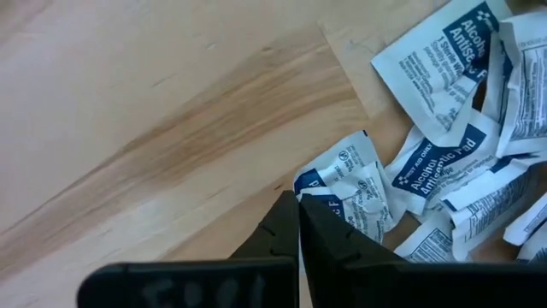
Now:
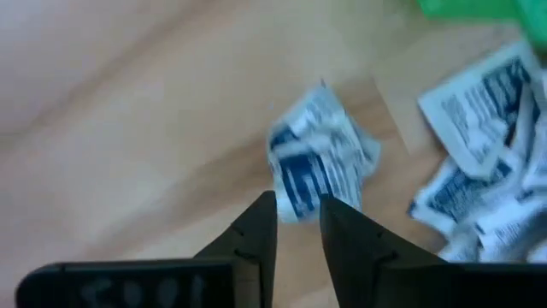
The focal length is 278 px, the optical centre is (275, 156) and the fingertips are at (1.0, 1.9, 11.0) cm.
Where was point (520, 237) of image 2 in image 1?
[497, 211]
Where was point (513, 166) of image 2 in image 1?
[485, 131]
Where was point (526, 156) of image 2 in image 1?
[499, 118]
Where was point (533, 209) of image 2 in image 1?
[509, 178]
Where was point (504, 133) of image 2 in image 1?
[473, 93]
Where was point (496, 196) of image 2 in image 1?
[467, 167]
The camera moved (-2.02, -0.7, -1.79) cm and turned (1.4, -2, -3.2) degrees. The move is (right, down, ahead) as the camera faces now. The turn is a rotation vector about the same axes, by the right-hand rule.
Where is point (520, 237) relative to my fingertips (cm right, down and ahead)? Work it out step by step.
Match in image 1: (497, 211)
Lens distortion: small, but there's too little parallax to triangulate reliably
Depth by eye ≈ 12.9 cm
Right of the camera = (x − centre x) × depth ÷ focal length = (520 − 275) × 12.9 ÷ 278 = 11.4 cm
Down from the camera = (y − centre y) × depth ÷ focal length = (237 − 156) × 12.9 ÷ 278 = 3.8 cm
From the fingertips = (right, down, depth) − fingertips = (11.4, 3.8, 12.9) − (1.0, 1.9, 11.0) = (10.4, 1.9, 1.9) cm
Is that point where the fingertips would close? no
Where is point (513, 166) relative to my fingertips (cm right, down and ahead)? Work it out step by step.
Match in image 1: (485, 131)
Lens distortion: small
Without the rotation = (485, 131) rotated by (-1.4, 2, 3.2) degrees = (501, 150)
Parallax in y = 150 − 166 = -16 px
Pixels from centre = 150 − 156 = -6 px
Depth = (focal length × move down − pixels from centre × move ahead) ÷ parallax = (278 × (-0.7) − (-6) × (-1.79)) ÷ (-16) = (-194.6 − 10.74) ÷ (-16) = -205.34 ÷ (-16) = 12.8 cm
Right of the camera ≈ 11.1 cm
Down from the camera ≈ 0.5 cm
From the fingertips = (right, down, depth) − fingertips = (11.1, 0.5, 12.8) − (1.0, 1.9, 11.0) = (10.1, -1.4, 1.8) cm
Is that point where the fingertips would close? no
